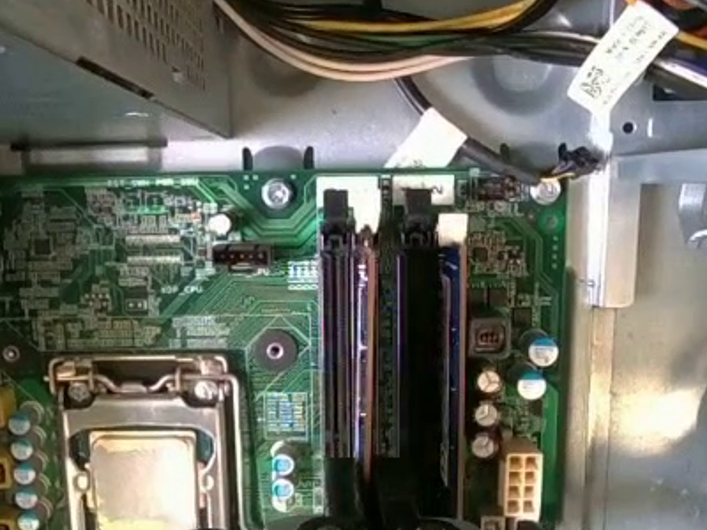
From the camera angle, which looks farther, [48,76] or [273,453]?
[273,453]

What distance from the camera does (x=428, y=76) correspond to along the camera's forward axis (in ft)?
0.644

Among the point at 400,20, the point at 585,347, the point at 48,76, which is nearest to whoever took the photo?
the point at 48,76

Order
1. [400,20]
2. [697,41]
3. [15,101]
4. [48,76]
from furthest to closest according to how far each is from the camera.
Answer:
[400,20], [697,41], [15,101], [48,76]

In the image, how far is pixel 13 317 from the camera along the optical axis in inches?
7.48

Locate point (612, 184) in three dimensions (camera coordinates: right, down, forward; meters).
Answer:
(0.071, -0.022, 0.198)

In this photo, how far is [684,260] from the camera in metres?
0.214

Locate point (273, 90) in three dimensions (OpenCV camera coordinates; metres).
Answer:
(-0.022, -0.048, 0.195)

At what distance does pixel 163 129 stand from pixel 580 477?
0.159m

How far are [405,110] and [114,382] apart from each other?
11.1 centimetres

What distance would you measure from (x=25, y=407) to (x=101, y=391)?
23 millimetres

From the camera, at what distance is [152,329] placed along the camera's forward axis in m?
0.192

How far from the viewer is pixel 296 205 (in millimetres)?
191

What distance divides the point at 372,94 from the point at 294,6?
3.3 cm

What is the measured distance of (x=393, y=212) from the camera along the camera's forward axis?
0.601ft

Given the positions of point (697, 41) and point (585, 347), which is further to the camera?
point (585, 347)

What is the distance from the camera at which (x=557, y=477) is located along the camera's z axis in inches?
8.27

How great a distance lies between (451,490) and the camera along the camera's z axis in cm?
18.4

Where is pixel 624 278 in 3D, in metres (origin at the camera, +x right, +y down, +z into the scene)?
(0.077, 0.004, 0.202)

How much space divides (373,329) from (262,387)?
0.046 meters

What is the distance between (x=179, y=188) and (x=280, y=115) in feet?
0.114

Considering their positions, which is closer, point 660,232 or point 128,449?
point 128,449

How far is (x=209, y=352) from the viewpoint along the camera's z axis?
7.62 inches
